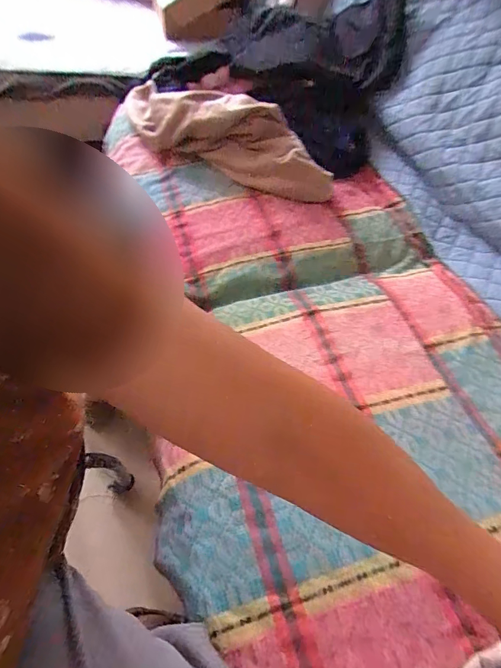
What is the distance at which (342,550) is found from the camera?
0.38 metres

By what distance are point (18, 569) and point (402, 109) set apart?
960 mm

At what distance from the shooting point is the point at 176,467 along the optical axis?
0.46m

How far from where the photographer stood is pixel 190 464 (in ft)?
1.50

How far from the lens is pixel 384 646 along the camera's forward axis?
1.119ft

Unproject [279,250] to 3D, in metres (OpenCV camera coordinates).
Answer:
(0.051, -0.148, 0.651)

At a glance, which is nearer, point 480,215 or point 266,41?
point 480,215

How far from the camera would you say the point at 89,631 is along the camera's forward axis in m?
0.31

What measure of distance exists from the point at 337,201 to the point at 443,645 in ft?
2.26

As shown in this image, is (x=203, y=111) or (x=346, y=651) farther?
(x=203, y=111)

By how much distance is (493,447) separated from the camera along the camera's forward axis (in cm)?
45.4

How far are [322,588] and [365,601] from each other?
4.2 centimetres

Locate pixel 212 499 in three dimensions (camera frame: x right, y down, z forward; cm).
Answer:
(-4.3, 19.0, 42.4)

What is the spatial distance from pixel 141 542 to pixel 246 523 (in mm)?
427

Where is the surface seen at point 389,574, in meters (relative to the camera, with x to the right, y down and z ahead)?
(0.140, 0.242, 0.371)

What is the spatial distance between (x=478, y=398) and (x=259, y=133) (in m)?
0.61

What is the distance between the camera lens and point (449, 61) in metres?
0.71

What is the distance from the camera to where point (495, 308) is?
59.8cm

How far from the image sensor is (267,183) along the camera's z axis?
77.1cm

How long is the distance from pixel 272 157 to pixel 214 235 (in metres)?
0.22

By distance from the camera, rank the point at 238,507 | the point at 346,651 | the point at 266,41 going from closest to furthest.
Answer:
the point at 346,651
the point at 238,507
the point at 266,41

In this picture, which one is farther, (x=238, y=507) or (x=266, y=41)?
(x=266, y=41)

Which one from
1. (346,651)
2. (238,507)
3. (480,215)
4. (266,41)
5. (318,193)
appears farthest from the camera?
(266,41)
